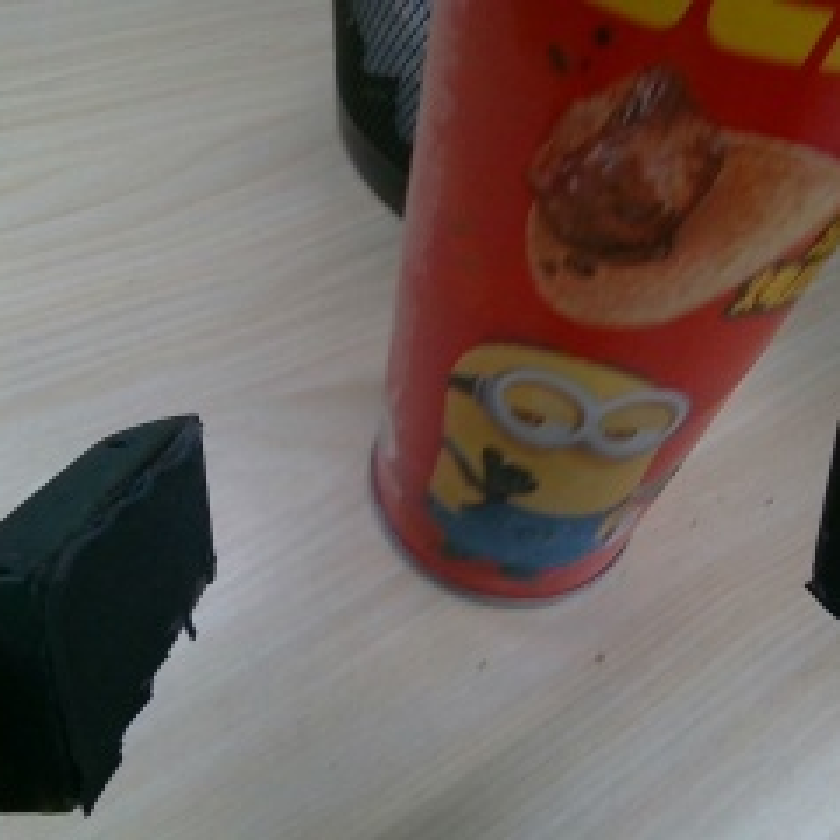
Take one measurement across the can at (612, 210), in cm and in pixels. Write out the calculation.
True size ~ 6.1 cm
Endpoints: (427, 78), (777, 328)
Size in the image = sqrt((777 - 427)**2 + (328 - 78)**2) = 430 px
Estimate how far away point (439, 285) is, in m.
0.12
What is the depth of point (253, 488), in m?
0.19
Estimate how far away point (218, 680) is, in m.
0.16
